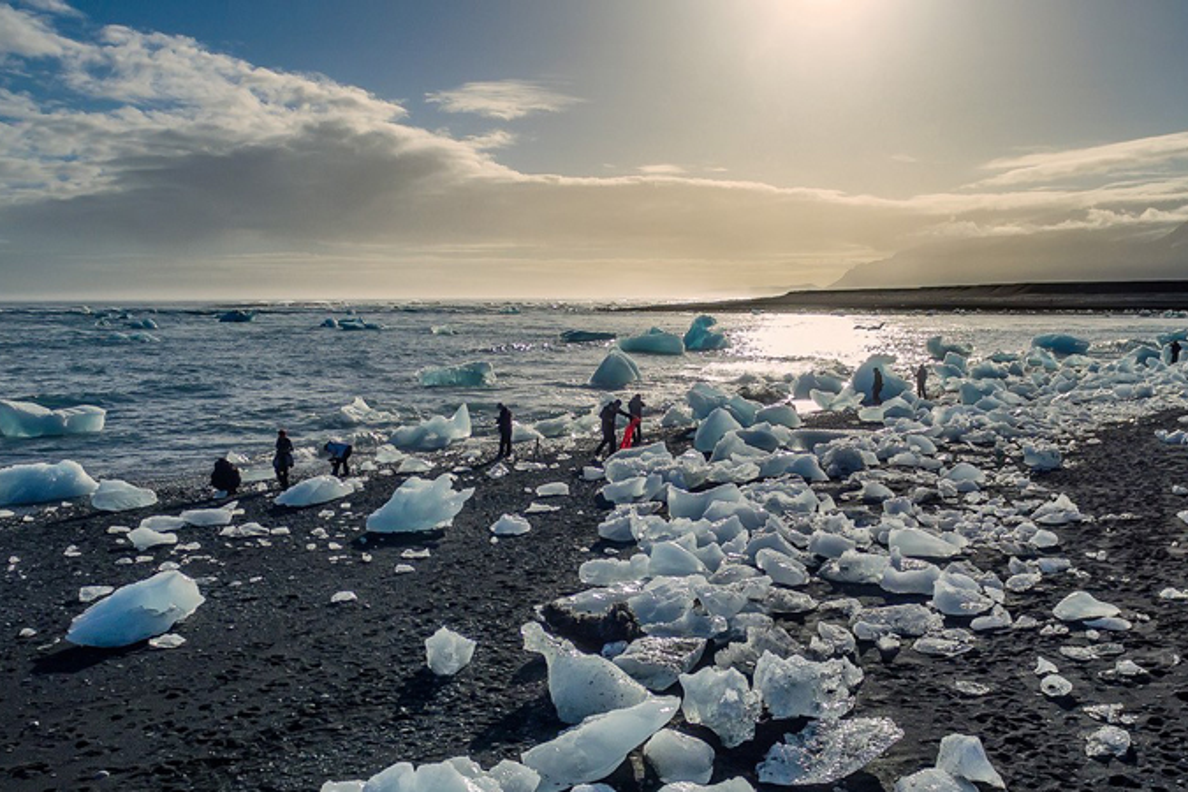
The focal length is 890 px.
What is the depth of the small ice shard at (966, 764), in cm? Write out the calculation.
Edges: (934, 764), (1005, 782)
Physical size ≈ 37.3 cm
Size in the image = √((1005 - 934)² + (782 - 764)²) = 73 px
Depth = focal length × physical size / size in the image = 890 × 37.3 / 73 = 454.8 cm
